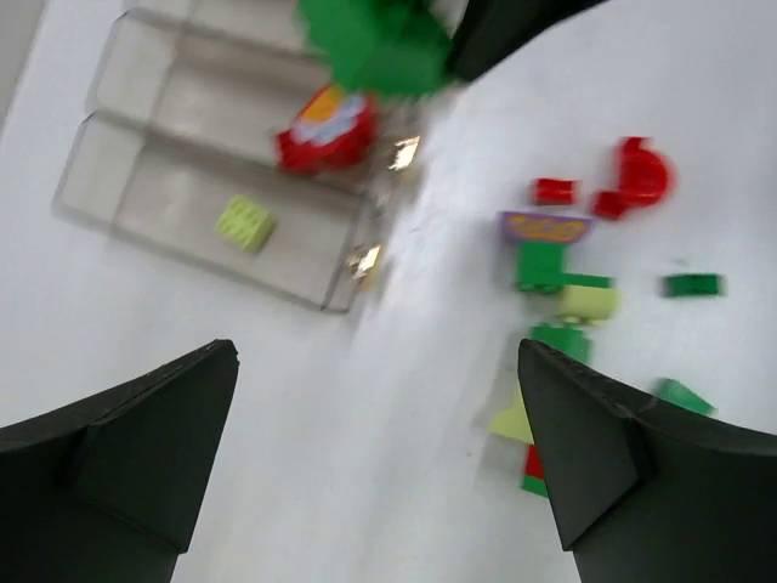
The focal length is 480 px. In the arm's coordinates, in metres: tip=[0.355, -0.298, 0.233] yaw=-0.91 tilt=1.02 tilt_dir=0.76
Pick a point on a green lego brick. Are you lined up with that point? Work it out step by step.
Green lego brick: pixel (673, 391)
Going straight down, the gripper lands at: (429, 353)
Error right in the image: about 0.168 m
Error up in the image: about -0.028 m
Image right, in the arm's axes = (cos(yaw), sin(yaw)) = (cos(-0.91), sin(-0.91)) = (0.614, -0.790)
Image up, in the arm's axes = (-sin(yaw), cos(yaw)) = (0.790, 0.614)
Move = error right * image right + error up * image up = 0.168 * (0.614, -0.790) + (-0.028) * (0.790, 0.614) = (0.081, -0.150) m
New position = tip + move = (0.355, -0.298) + (0.081, -0.150) = (0.436, -0.448) m
Length of the move = sqrt(0.081^2 + (-0.150)^2) = 0.170 m
Lined up (within 0.02 m)? 0.170 >= 0.02, so no
